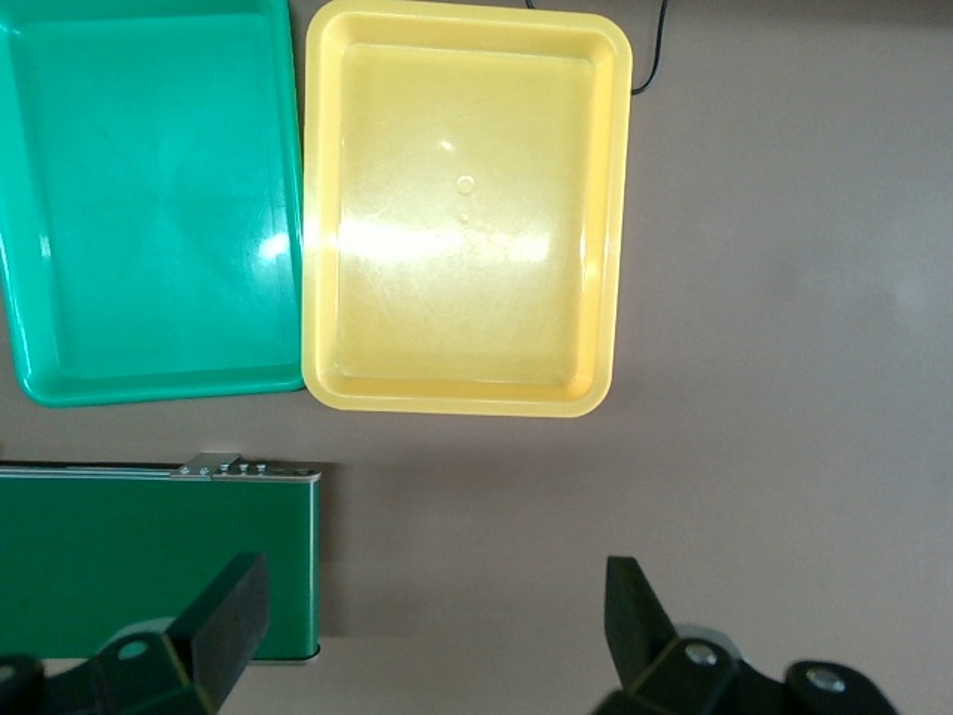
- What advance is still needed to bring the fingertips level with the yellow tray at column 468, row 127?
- It's 36.0 centimetres.
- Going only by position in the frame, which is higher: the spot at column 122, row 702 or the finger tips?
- In the frame, the finger tips appear higher than the spot at column 122, row 702.
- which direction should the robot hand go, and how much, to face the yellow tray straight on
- Needs 0.4 centimetres to the right and 22.1 centimetres up to point at the yellow tray.
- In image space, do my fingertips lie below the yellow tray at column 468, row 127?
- Yes.
